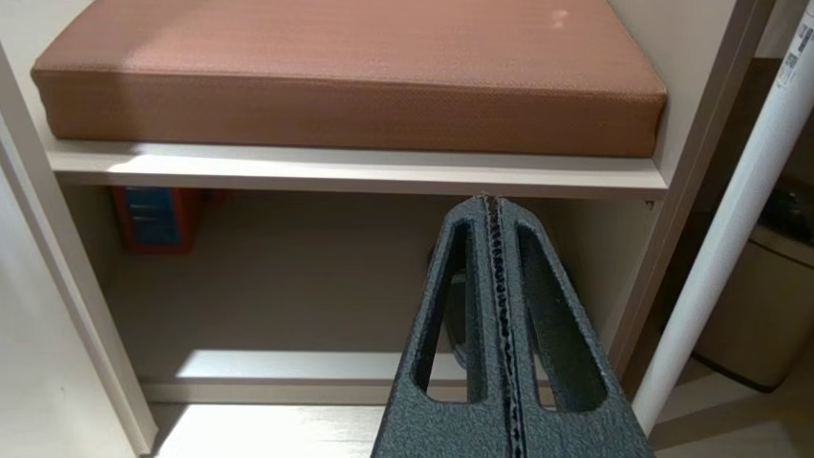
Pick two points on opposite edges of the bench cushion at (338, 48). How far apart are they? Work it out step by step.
Actual size ≈ 66.8 cm
Edge pixels: (56, 39), (645, 58)
Size in pixels = √((645 − 56)² + (58 − 39)²) = 589 px
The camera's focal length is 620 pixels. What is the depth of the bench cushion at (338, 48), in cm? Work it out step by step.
Distance = focal length × actual size ÷ size in pixels = 620 × 66.8 ÷ 589 = 70.3 cm
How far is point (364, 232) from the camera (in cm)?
113.3
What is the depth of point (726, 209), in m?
0.620
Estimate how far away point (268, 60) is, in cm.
65.2
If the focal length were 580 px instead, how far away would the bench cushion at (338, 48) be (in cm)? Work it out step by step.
Distance = focal length × actual size ÷ size in pixels = 580 × 66.8 ÷ 589 = 65.8 cm
